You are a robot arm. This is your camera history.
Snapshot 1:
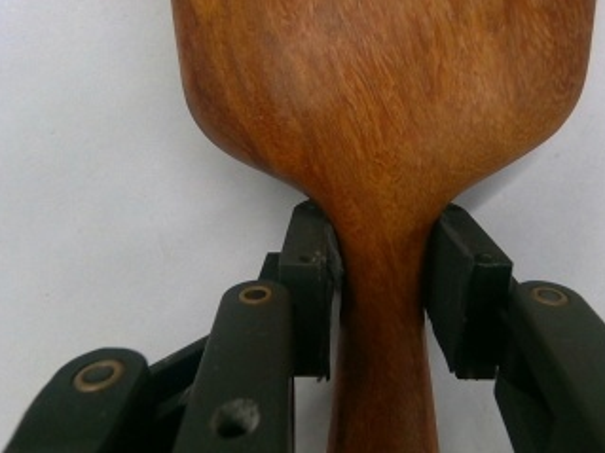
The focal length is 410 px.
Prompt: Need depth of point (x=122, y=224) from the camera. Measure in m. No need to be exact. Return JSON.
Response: {"answer_m": 0.12}

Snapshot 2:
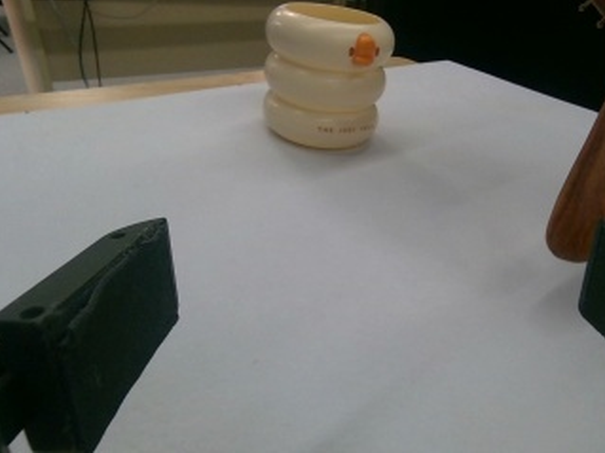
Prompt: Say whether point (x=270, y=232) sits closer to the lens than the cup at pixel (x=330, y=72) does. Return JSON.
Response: {"answer": true}

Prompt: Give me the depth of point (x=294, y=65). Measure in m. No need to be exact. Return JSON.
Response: {"answer_m": 0.32}

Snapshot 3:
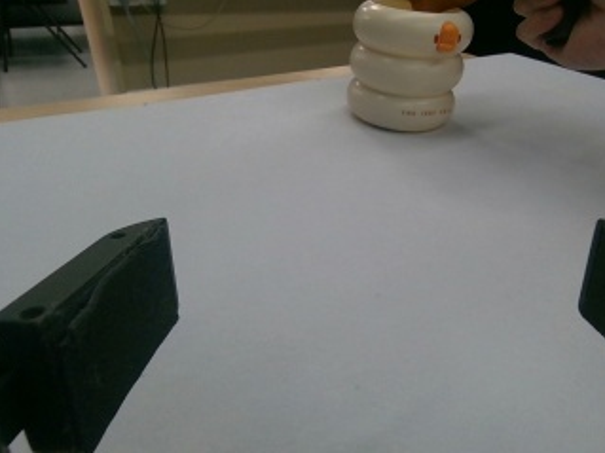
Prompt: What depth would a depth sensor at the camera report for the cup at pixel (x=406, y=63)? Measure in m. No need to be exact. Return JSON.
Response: {"answer_m": 0.34}

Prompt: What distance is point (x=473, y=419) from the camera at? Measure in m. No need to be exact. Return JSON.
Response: {"answer_m": 0.15}

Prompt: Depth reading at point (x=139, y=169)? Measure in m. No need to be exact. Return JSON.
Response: {"answer_m": 0.30}

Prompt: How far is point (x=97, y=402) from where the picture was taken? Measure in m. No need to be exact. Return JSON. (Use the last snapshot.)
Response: {"answer_m": 0.07}

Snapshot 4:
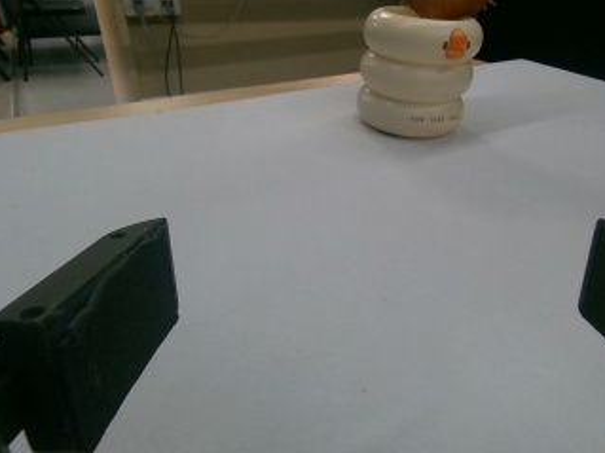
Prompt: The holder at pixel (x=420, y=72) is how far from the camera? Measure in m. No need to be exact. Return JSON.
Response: {"answer_m": 0.34}

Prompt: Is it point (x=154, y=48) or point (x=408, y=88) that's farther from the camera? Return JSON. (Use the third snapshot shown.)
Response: {"answer": "point (x=154, y=48)"}

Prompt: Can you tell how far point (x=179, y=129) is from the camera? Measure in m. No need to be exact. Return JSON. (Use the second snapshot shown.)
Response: {"answer_m": 0.36}

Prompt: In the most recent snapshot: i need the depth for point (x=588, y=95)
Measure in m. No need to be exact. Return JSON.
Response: {"answer_m": 0.50}

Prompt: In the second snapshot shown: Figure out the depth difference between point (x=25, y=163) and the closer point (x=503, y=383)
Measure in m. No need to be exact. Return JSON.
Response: {"answer_m": 0.11}

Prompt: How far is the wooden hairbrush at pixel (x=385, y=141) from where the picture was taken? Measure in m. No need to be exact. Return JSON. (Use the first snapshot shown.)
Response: {"answer_m": 0.07}

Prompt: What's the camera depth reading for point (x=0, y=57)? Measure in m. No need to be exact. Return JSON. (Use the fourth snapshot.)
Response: {"answer_m": 3.01}

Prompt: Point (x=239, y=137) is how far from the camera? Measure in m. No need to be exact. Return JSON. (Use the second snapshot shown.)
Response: {"answer_m": 0.36}

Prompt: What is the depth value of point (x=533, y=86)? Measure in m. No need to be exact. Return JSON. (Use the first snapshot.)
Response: {"answer_m": 0.07}

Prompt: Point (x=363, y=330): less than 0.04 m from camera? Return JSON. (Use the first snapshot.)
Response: {"answer": false}

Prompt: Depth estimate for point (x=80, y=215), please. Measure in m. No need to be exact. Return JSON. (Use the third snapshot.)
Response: {"answer_m": 0.25}

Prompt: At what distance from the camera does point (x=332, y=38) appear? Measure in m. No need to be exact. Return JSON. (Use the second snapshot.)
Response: {"answer_m": 0.29}

